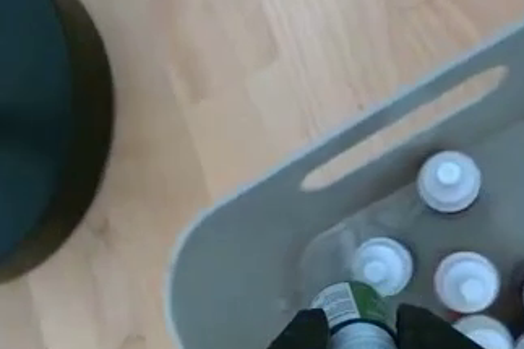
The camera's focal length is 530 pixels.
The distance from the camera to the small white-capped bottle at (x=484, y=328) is 0.14 m.
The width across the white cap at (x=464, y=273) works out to 0.02 m.
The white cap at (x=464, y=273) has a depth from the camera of 0.14 m.
